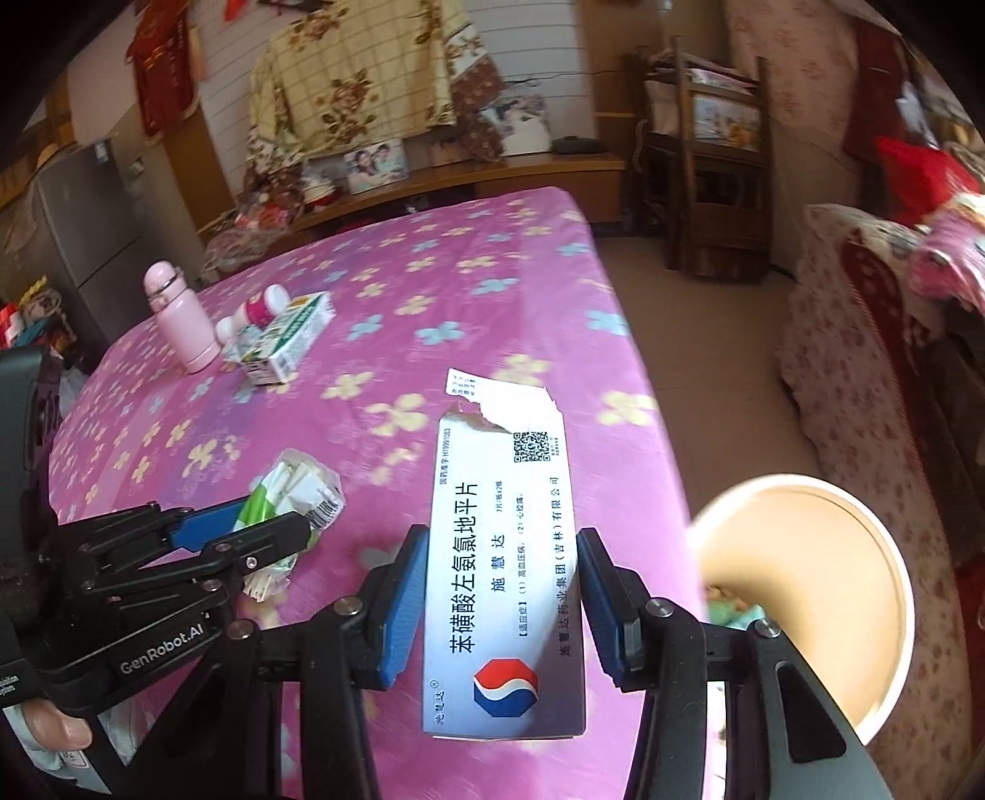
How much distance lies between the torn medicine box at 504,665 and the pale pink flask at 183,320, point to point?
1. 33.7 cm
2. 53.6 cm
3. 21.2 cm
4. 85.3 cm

2. 53.6 cm

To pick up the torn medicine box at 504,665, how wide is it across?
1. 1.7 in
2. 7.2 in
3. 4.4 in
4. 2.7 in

1. 1.7 in

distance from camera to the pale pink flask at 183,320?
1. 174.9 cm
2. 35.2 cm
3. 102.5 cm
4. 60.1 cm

2. 35.2 cm

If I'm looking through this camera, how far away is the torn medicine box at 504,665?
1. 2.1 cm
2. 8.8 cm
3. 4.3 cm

2. 8.8 cm

